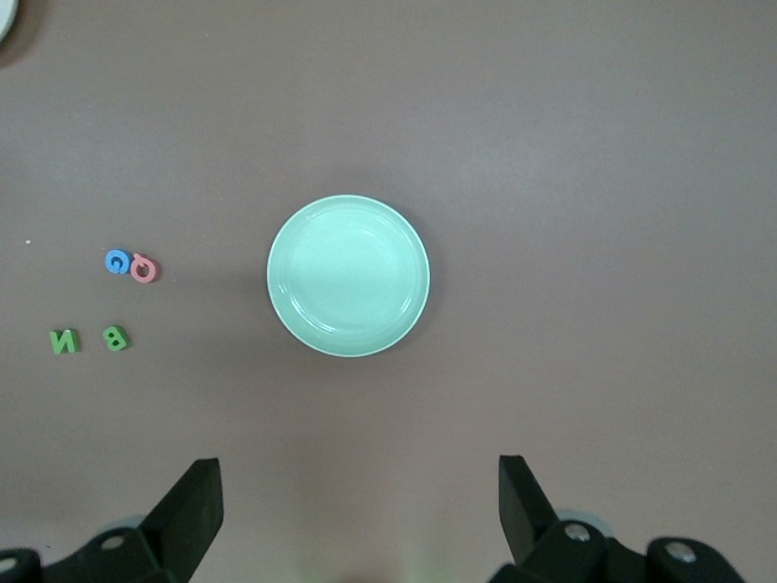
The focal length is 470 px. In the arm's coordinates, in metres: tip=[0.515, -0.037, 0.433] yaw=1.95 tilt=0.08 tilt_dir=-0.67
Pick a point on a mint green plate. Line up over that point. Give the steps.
Mint green plate: at (349, 276)
Where the gripper would land: (402, 287)
Error right in the picture ≈ -0.067 m
Error up in the picture ≈ 0.015 m
Picture right, in the arm's axes = (cos(yaw), sin(yaw)) = (cos(1.95), sin(1.95)) = (-0.370, 0.929)
Picture up, in the arm's axes = (-sin(yaw), cos(yaw)) = (-0.929, -0.370)
Move = error right · picture right + error up · picture up = -0.067 · (-0.370, 0.929) + 0.015 · (-0.929, -0.370) = (0.011, -0.068) m
New position = tip + move = (0.515, -0.037) + (0.011, -0.068) = (0.526, -0.105) m
Distance to move = √(0.011² + (-0.068)²) = 0.069 m
Lined up to begin with (within 0.02 m)? 0.069 ≥ 0.02, so no
